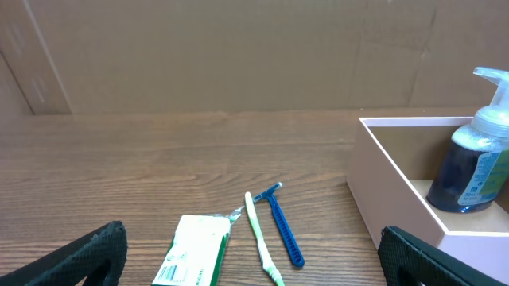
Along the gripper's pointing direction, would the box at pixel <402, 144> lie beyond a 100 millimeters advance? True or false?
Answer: true
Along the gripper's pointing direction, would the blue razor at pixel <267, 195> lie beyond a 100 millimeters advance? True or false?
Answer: true
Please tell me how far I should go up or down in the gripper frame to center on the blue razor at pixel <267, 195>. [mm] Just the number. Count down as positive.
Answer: 143
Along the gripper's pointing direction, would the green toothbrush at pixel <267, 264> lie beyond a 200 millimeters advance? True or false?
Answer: false
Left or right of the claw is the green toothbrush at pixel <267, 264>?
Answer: right
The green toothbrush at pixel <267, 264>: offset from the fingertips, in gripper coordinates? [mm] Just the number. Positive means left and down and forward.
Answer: -13, 150, 107
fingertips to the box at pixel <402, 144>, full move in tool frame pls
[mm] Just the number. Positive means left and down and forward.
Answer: -197, 80, 240
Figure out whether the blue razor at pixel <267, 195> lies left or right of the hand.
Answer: right
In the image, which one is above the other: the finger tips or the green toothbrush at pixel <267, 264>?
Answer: the finger tips
